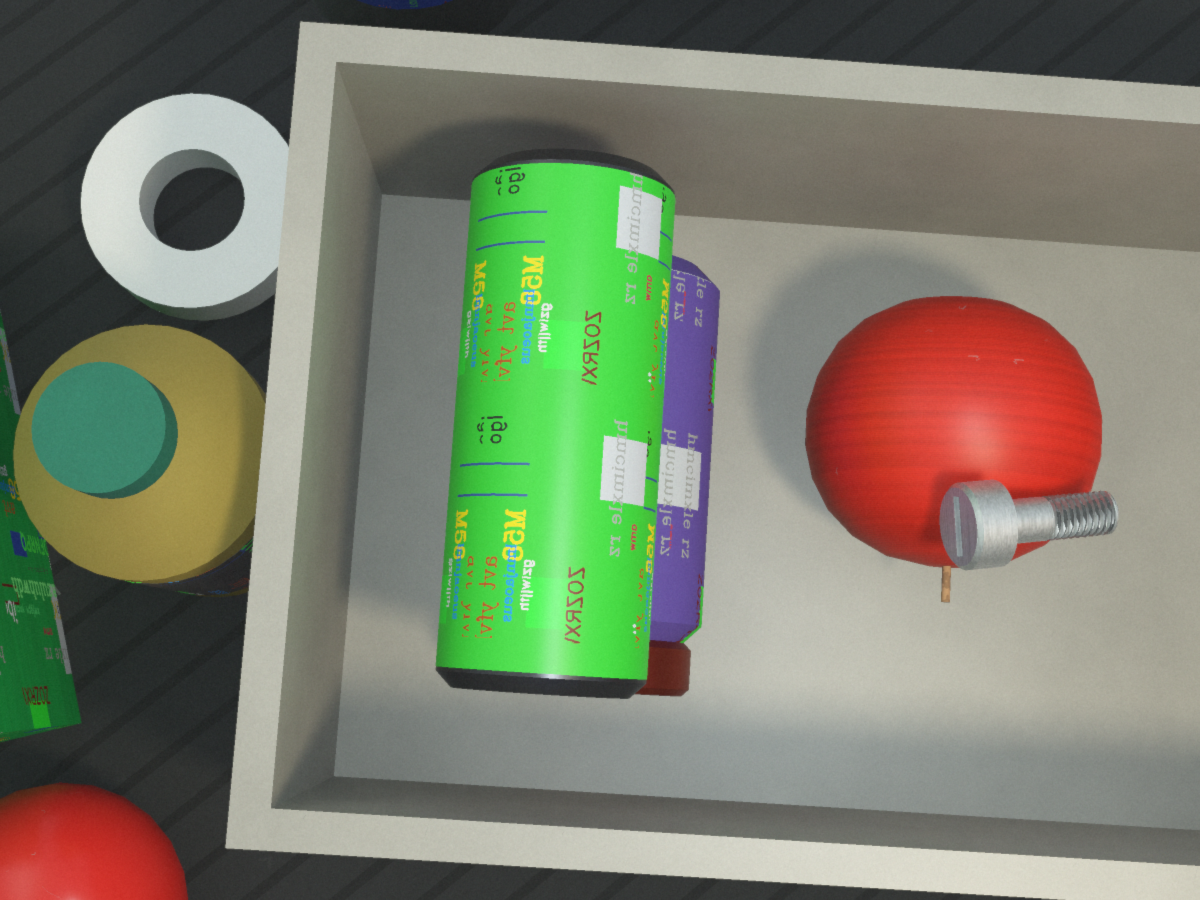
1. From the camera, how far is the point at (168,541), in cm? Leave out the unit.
40.8
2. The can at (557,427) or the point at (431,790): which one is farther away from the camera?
point at (431,790)
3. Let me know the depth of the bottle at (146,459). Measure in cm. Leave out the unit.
37.8
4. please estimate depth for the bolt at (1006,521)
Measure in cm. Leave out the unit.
42.5
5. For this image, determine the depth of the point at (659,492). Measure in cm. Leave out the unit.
45.9
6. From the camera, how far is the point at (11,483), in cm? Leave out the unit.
49.2
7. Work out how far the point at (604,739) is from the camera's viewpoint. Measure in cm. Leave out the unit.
51.0
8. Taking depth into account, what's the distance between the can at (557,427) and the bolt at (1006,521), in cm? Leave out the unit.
11.7
